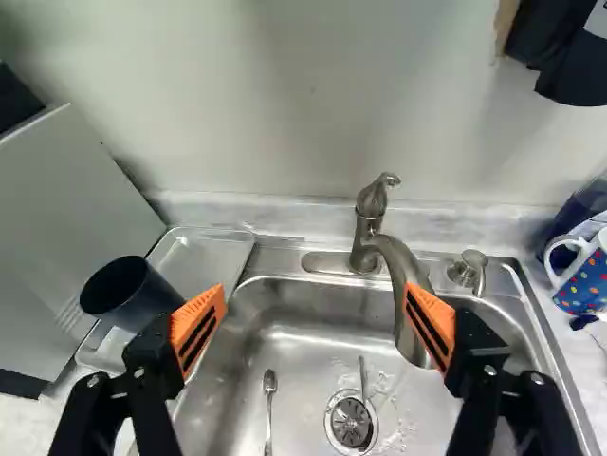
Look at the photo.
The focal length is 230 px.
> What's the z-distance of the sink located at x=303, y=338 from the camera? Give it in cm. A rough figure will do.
58
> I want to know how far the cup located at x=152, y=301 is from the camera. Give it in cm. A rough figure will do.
31
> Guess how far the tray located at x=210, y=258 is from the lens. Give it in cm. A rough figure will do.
53
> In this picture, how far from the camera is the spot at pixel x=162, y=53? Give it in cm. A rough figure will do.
34
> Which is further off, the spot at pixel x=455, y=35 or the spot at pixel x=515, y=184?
spot at pixel x=515, y=184
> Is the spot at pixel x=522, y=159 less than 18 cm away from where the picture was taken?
No.
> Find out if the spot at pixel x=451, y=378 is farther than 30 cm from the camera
No.
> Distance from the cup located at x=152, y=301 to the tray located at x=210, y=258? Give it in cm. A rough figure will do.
23
